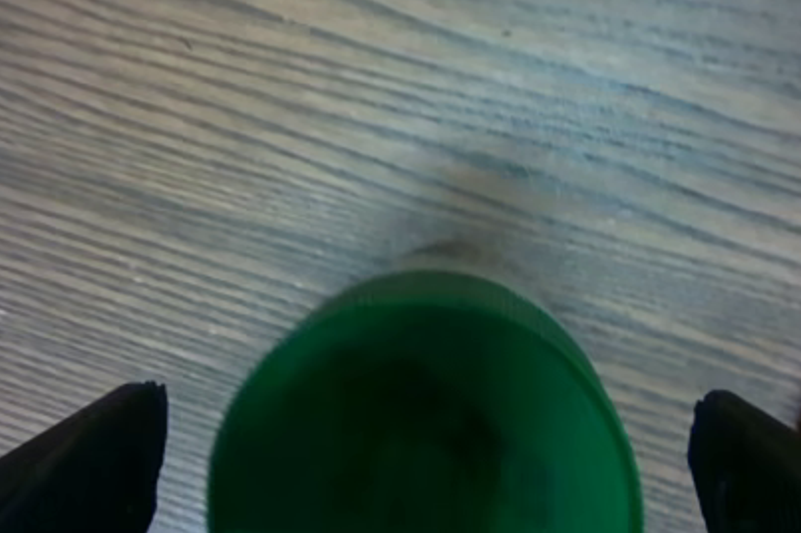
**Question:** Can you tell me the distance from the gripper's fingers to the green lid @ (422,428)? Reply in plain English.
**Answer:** Straight-line range from the fingertips to the green lid @ (422,428): 6 mm.

